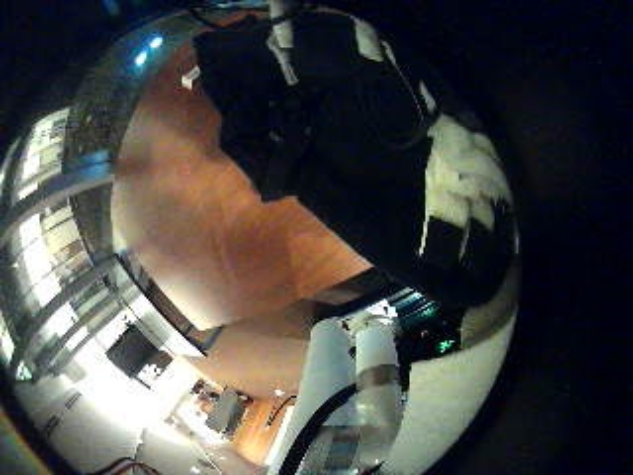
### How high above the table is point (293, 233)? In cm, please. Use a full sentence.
Measured up from the table, point (293, 233) is at 0.0 centimetres.

